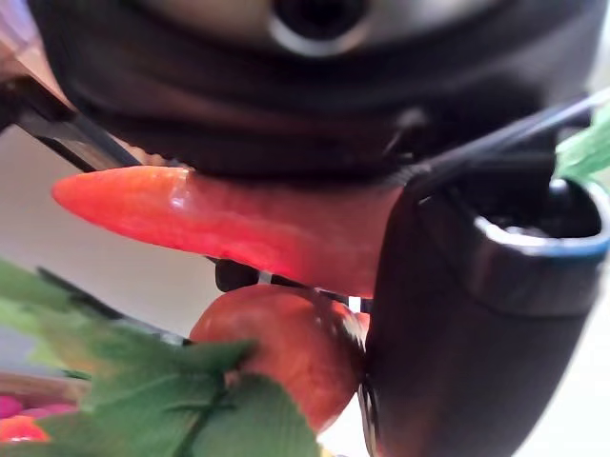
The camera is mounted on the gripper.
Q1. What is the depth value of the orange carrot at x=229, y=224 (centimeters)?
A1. 7.3 cm

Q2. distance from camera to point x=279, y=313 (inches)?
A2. 2.9 in

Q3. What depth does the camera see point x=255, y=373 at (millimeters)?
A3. 69 mm

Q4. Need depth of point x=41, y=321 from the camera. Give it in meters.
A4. 0.069 m

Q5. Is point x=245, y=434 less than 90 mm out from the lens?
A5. yes

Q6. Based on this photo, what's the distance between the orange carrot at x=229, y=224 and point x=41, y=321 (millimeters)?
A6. 50 mm

